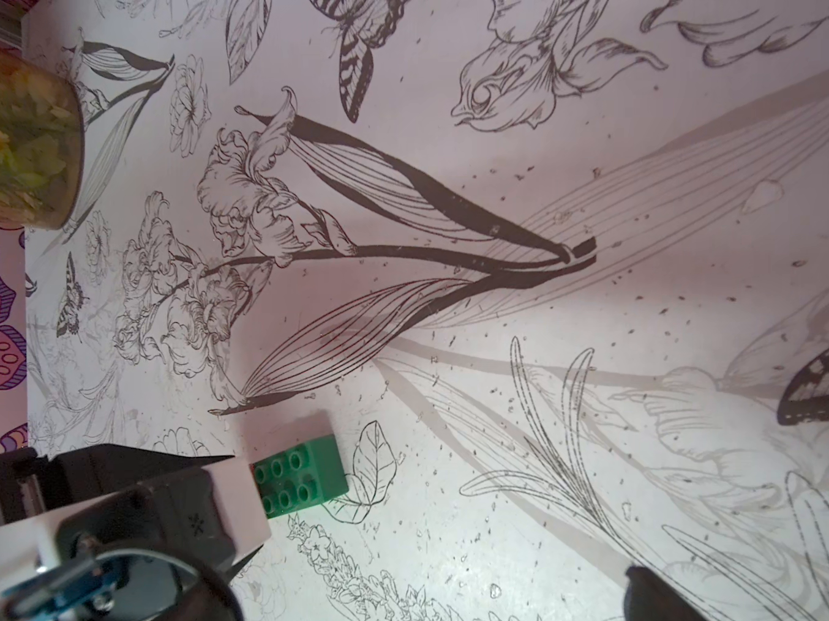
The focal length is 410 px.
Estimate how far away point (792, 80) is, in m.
0.128
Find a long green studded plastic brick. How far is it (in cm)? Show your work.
Position in the image: (300, 480)
Endpoints: (290, 448), (310, 506)
Apparent size = sqrt((310 - 290)^2 + (506 - 448)^2) = 61 px
True size: about 3.1 cm
Depth = focal length * true size / apparent size = 410 * 3.1 / 61 = 20.8 cm
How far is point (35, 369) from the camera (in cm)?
49.4
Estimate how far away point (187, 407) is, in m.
0.318
